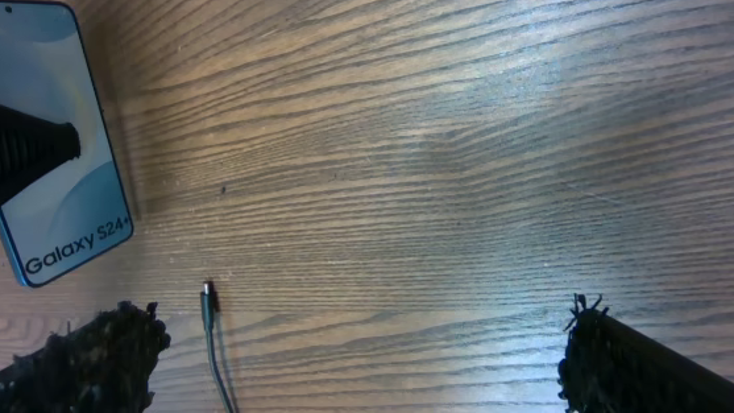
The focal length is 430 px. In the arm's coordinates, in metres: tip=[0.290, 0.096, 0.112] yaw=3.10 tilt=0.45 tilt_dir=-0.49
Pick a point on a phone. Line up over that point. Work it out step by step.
Phone: pixel (17, 57)
Spot straight below the gripper: (470, 192)
Gap right in the image ≈ -0.238 m
Gap up in the image ≈ 0.063 m
Image right, in the arm's axes = (cos(yaw), sin(yaw)) = (cos(3.10), sin(3.10)) = (-0.999, 0.042)
Image up, in the arm's axes = (-sin(yaw), cos(yaw)) = (-0.042, -0.999)
Move = gap right * image right + gap up * image up = -0.238 * (-0.999, 0.042) + 0.063 * (-0.042, -0.999) = (0.235, -0.073) m
Goal = tip + move = (0.290, 0.096) + (0.235, -0.073) = (0.525, 0.023) m
Length of the move = sqrt(0.235^2 + (-0.073)^2) = 0.246 m
Lined up already (within 0.02 m)? 0.246 >= 0.02, so no
